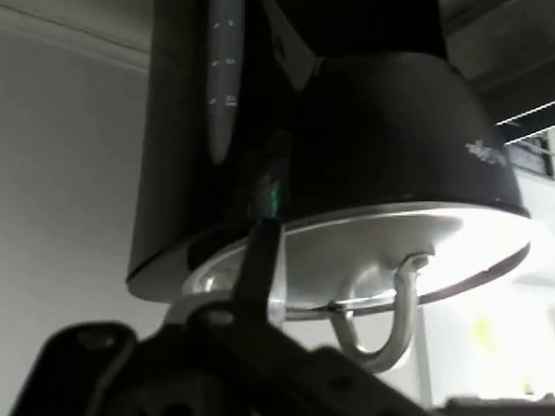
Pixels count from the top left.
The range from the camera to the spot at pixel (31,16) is 52.7 centimeters.
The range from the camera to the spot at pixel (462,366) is 73.1 centimeters.
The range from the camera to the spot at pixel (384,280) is 35.2 centimeters.
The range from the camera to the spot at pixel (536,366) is 80.3 centimeters.
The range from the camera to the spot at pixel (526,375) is 78.8 centimeters.
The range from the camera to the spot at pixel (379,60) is 32.6 centimeters.
